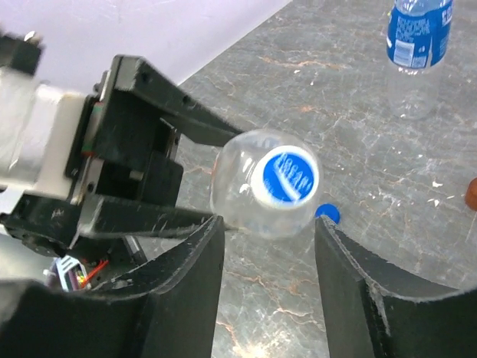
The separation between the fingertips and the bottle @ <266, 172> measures 22 mm.
